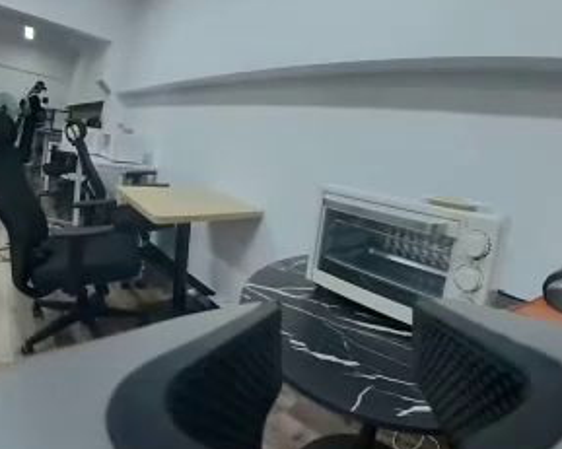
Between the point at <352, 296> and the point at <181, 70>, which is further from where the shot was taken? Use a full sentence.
For the point at <181, 70> versus the point at <352, 296>, the deeper object is the point at <181, 70>.
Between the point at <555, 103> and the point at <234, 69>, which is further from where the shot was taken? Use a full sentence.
For the point at <234, 69> versus the point at <555, 103>, the deeper object is the point at <234, 69>.
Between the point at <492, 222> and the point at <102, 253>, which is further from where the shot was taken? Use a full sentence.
For the point at <102, 253> versus the point at <492, 222>, the deeper object is the point at <102, 253>.
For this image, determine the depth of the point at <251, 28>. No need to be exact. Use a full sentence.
Looking through the camera, the point at <251, 28> is about 1.5 m away.
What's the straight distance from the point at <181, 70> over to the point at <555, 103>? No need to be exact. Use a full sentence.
The estimated distance from the point at <555, 103> to the point at <181, 70> is 2.4 m.
